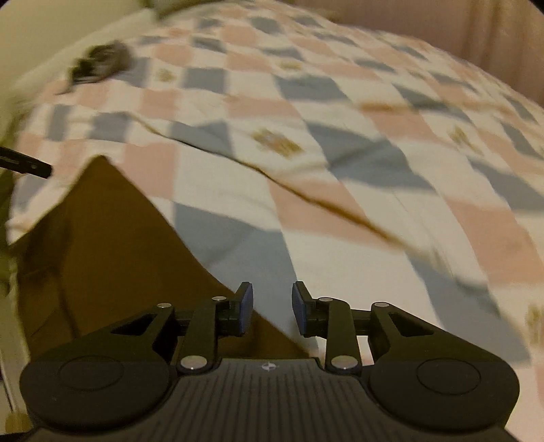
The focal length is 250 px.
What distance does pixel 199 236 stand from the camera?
0.936 ft

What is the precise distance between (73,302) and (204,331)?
0.876 ft

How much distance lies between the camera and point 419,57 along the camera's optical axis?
0.591 metres

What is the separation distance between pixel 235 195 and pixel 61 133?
0.622 metres

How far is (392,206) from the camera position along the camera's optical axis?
0.288 m

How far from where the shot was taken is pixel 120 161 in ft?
1.310

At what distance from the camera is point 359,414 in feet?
0.133

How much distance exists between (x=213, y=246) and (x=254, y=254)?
4.8cm

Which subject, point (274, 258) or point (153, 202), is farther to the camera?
point (153, 202)

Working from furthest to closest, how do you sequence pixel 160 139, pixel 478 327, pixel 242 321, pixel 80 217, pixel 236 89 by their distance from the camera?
pixel 236 89 > pixel 160 139 > pixel 80 217 > pixel 478 327 > pixel 242 321

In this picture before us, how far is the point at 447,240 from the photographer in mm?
252

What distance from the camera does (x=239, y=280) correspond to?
0.250 meters

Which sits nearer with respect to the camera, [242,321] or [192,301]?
[242,321]

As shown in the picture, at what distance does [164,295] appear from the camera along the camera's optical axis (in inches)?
8.98

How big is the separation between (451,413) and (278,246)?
0.242 meters

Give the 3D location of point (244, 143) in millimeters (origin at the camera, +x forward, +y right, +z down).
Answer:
(377, -37, -138)

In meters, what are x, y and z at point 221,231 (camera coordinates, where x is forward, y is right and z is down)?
(0.290, -0.053, -0.003)

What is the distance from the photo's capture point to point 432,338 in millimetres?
61

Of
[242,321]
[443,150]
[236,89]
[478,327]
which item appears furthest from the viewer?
[236,89]

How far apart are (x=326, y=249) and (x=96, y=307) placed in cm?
26.1

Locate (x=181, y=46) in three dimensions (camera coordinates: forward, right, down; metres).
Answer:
(0.662, -0.293, -0.636)

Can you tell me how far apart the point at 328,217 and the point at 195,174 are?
19.2cm
